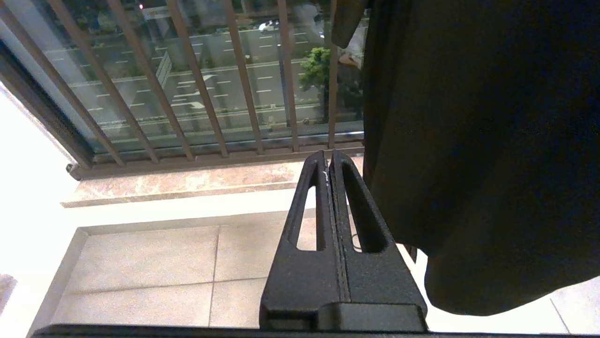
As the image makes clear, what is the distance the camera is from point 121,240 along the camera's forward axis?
4.149ft

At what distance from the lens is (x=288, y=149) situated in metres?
1.10

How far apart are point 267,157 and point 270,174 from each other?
61 mm

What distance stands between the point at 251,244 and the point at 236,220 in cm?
11.8

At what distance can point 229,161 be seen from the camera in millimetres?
1089

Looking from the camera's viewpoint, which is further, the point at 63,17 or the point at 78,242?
the point at 78,242

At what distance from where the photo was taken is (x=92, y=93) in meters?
0.89

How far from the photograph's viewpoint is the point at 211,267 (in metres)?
1.18

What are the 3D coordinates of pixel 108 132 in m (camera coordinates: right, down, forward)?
(-0.644, -0.129, 1.013)

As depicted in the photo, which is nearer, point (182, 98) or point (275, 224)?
point (182, 98)

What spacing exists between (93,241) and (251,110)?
915 millimetres

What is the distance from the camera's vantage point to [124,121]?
0.98 metres

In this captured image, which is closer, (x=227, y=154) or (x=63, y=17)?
(x=63, y=17)

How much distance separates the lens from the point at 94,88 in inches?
34.72

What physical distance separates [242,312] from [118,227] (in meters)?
0.63

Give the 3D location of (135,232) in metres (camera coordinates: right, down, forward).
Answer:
(-0.707, 0.256, 1.286)

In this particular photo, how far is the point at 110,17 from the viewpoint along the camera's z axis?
2.400ft

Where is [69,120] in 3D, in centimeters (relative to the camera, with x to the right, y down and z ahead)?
(-75.2, -16.2, 98.1)

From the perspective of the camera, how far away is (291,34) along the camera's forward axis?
2.649ft

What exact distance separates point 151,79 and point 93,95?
0.690 feet

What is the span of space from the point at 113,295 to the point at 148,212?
0.32 m
